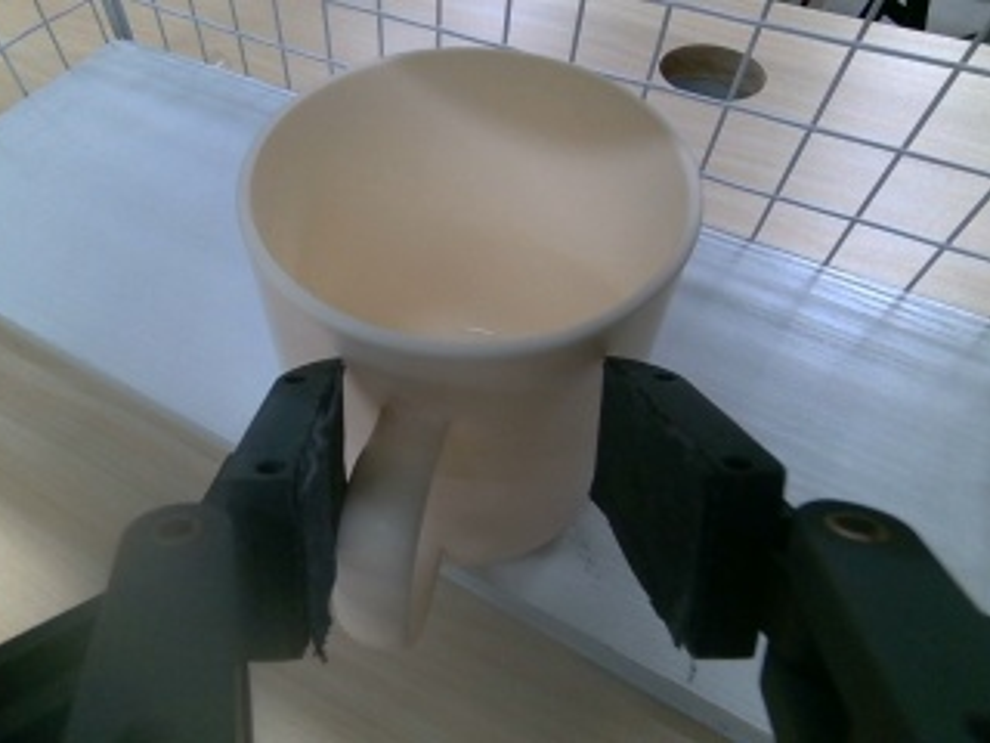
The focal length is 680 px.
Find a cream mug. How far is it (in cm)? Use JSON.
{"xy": [471, 196], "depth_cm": 19.1}
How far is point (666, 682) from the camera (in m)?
0.154
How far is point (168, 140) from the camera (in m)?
0.281
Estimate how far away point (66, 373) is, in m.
0.230
